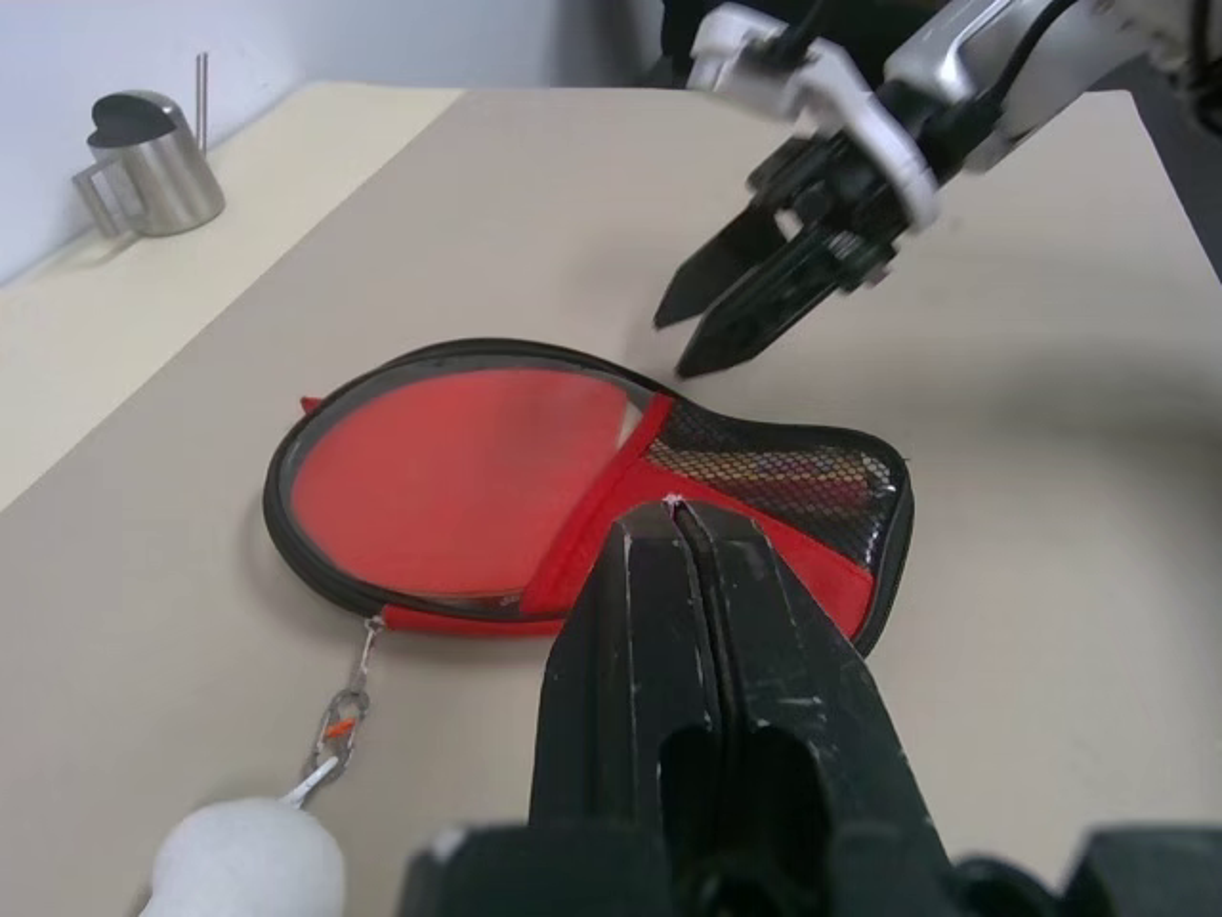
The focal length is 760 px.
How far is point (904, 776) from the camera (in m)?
0.06
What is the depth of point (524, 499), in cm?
31.9
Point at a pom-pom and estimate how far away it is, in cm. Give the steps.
Location: (239, 862)
Edge pixels: (155, 856), (342, 856)
Size in pixels = 342 − 155 = 187 px
Physical size ≈ 5.3 cm
Depth = focal length × physical size ÷ size in pixels = 760 × 5.3 ÷ 187 = 21.5 cm
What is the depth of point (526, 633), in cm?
28.0
